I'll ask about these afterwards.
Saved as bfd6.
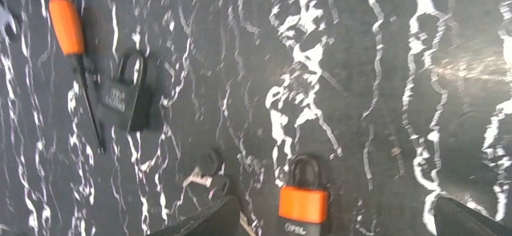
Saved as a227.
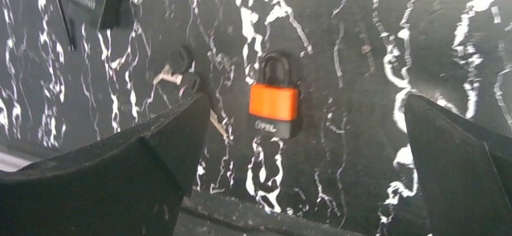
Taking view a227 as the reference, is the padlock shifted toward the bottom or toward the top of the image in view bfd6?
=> Toward the bottom
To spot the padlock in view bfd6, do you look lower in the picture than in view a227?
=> Yes
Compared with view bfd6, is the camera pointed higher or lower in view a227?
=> Lower
